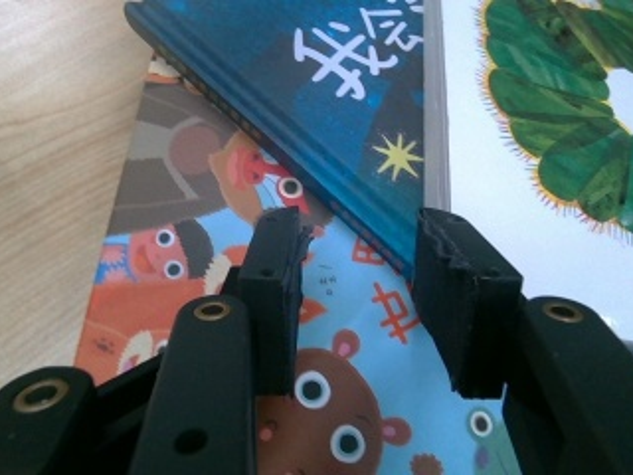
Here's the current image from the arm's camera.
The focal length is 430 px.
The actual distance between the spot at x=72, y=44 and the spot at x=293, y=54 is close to 9.1 centimeters.
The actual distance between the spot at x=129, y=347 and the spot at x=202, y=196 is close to 4.6 centimeters.
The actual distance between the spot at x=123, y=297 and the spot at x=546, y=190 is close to 11.2 centimeters.
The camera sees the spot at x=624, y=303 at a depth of 9.6 centimeters.
